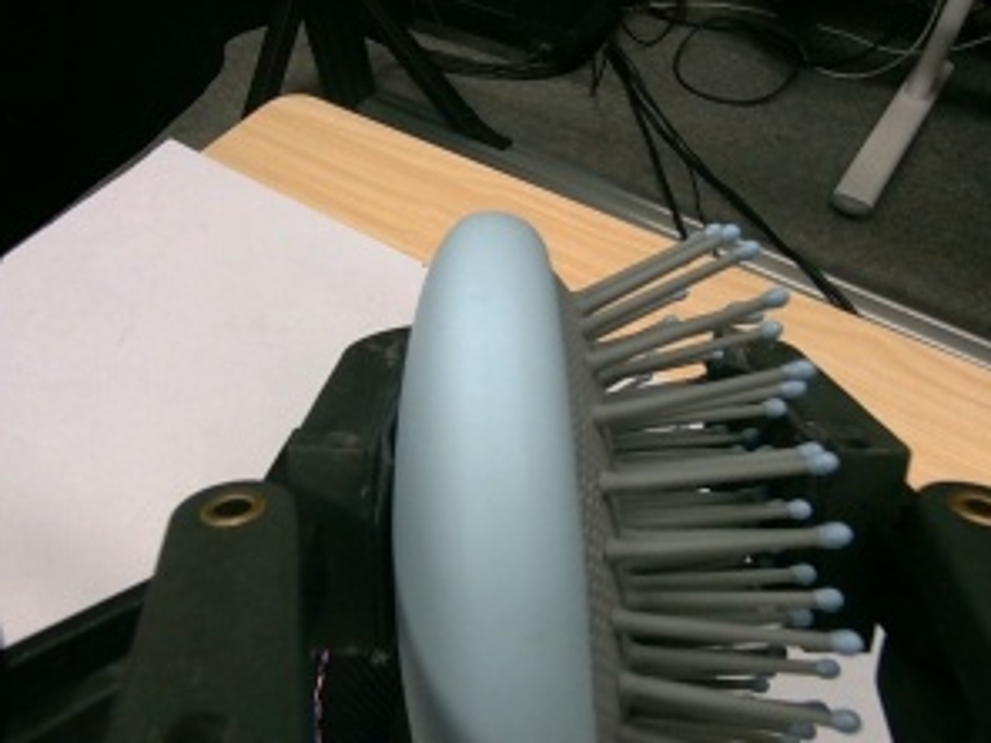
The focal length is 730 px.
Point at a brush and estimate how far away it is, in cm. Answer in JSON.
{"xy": [617, 600], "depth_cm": 7.9}
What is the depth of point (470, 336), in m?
0.074
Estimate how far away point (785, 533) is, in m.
0.076
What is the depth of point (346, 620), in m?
0.076
